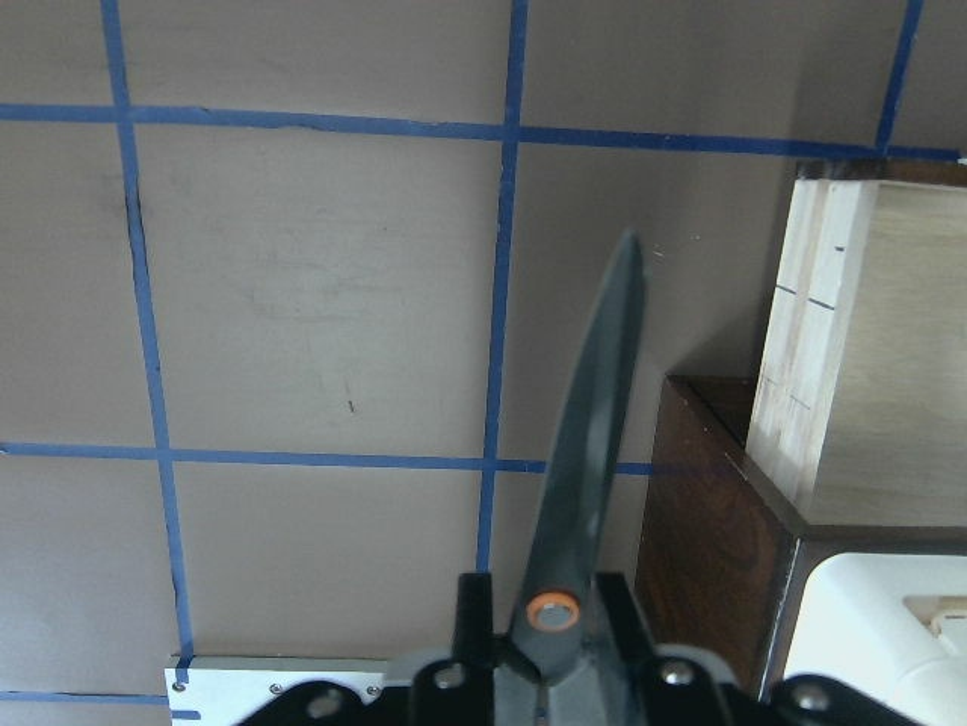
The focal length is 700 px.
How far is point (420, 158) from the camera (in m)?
0.450
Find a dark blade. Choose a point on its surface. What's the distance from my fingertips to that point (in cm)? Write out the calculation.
Where the fingertips would meet: pixel (541, 616), depth ~ 16.0 cm
Dark blade: pixel (562, 558), depth ~ 14.2 cm
Forward = object depth - fingertip depth = 14.2 - 16.0 = -1.8 cm
Right of the fingertips ~ 0.3 cm
Down from the fingertips ~ -1.8 cm
Total distance = sqrt(forward**2 + right**2 + down**2) = sqrt((-1.8)**2 + 0.3**2 + (-1.8)**2) = 2.6 cm
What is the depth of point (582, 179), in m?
0.458
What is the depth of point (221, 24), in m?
0.419
